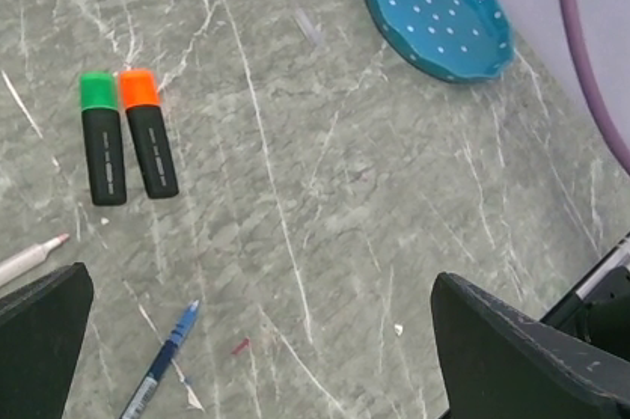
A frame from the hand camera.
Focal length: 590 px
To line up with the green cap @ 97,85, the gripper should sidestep left.
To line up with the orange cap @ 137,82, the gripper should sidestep left.
